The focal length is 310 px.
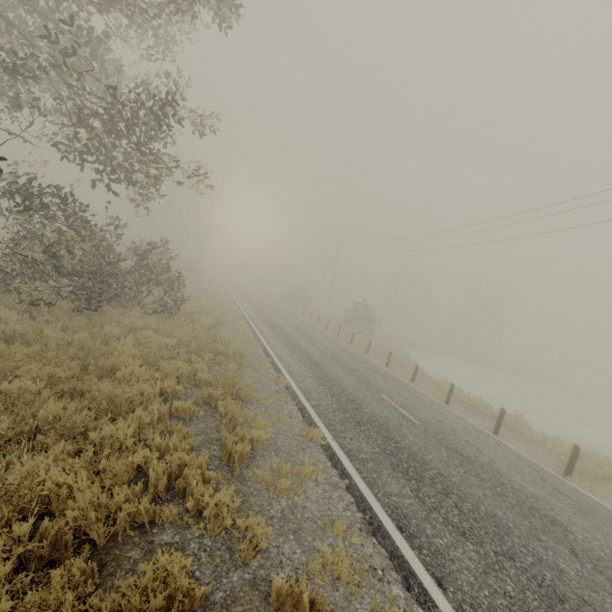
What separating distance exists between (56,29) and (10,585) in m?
11.8

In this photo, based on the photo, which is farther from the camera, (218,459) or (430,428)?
(430,428)

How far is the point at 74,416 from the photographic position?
17.0ft

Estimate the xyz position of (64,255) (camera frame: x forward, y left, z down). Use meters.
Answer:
(9.70, 7.57, -1.57)

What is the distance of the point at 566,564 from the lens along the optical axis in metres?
4.96

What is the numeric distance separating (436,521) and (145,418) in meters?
5.52

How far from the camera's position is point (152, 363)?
28.5 feet

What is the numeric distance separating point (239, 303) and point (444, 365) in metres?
21.7

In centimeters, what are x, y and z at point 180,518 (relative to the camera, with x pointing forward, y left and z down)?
(411, 166, 284)

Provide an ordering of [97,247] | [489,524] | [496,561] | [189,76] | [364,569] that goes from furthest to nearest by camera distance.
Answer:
[97,247] → [189,76] → [489,524] → [496,561] → [364,569]

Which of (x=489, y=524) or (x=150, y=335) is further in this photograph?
(x=150, y=335)

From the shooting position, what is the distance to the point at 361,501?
17.6ft

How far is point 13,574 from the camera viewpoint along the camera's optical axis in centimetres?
309

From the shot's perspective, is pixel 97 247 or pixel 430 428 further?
pixel 97 247

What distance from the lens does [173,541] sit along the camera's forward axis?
3.77 metres

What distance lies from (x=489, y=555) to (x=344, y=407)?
4.94 meters

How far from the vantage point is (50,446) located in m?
4.68

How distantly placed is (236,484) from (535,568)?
4.77m

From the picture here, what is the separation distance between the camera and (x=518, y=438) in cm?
1197

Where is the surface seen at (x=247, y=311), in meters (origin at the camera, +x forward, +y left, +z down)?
(25.16, 4.75, 0.47)

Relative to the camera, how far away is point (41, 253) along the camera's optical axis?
8586 millimetres

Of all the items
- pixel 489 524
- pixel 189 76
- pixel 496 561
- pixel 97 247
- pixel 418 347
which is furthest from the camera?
pixel 418 347
